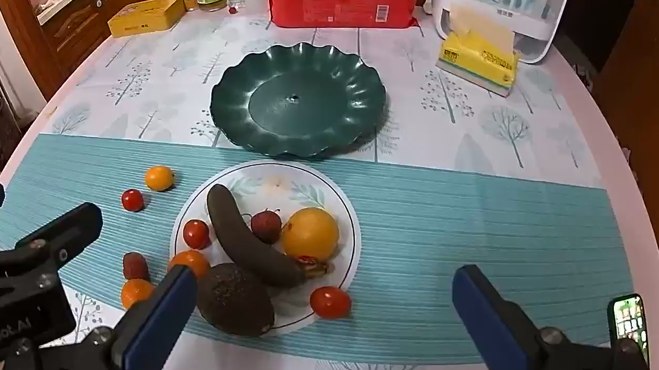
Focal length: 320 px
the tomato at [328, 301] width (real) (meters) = 0.036
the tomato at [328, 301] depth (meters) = 0.260
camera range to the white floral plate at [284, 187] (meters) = 0.363
